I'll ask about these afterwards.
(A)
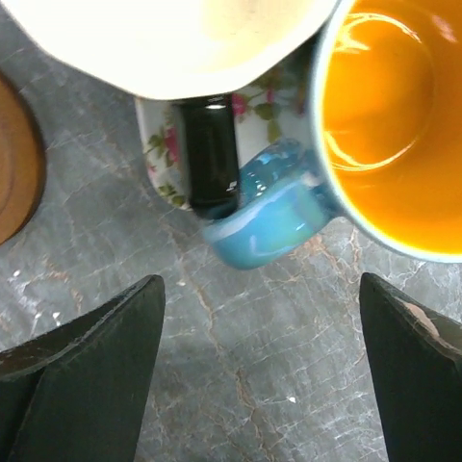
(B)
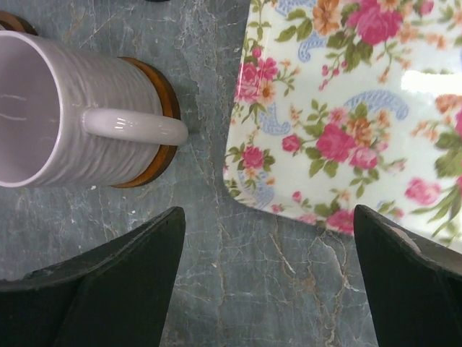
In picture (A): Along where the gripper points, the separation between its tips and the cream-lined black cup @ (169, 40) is 0.5 inches.
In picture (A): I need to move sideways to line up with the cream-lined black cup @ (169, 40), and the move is 0.8 inches to the left.
